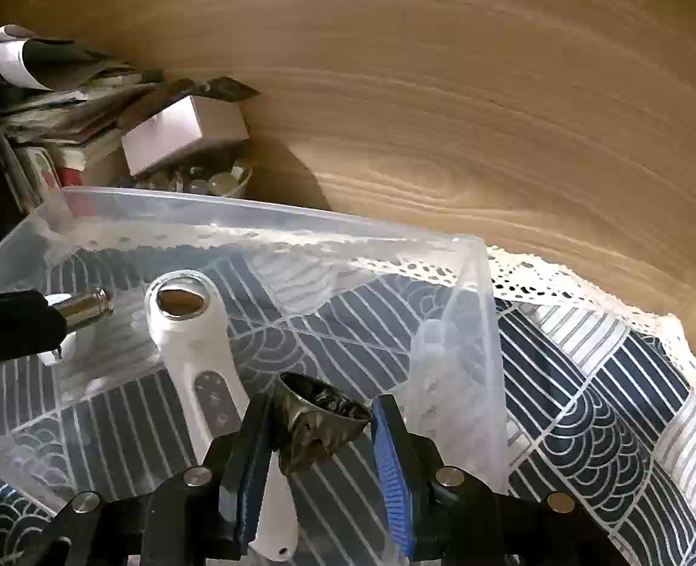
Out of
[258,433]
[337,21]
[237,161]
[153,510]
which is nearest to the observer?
[153,510]

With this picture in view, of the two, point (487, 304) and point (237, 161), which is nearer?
point (487, 304)

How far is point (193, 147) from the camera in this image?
0.229 meters

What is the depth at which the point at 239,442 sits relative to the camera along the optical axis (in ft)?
0.280

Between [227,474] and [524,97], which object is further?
[524,97]

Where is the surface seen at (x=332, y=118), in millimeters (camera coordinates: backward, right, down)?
(-265, -10, -125)

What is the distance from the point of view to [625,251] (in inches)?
10.13

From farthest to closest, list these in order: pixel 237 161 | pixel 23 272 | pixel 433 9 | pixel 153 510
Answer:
pixel 237 161, pixel 433 9, pixel 23 272, pixel 153 510

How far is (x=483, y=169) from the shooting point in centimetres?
26.0

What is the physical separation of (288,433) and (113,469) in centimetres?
10.8

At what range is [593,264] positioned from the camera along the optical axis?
0.275 metres

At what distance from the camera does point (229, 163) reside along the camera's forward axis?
0.259 m

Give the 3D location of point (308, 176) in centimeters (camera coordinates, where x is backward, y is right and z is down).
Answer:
(-30.2, -3.2, -8.9)

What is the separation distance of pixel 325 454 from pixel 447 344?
0.357 ft

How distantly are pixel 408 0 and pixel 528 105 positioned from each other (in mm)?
107

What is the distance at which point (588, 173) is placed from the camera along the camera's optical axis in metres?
0.232

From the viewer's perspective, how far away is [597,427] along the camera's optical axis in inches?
6.88

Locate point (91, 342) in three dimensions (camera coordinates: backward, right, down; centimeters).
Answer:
(-18.5, -15.5, 3.3)

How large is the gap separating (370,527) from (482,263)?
0.125m

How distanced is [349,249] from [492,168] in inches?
5.02

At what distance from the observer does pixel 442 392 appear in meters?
0.186

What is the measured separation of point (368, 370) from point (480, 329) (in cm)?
8.1

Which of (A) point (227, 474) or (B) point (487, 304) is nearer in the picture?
(A) point (227, 474)
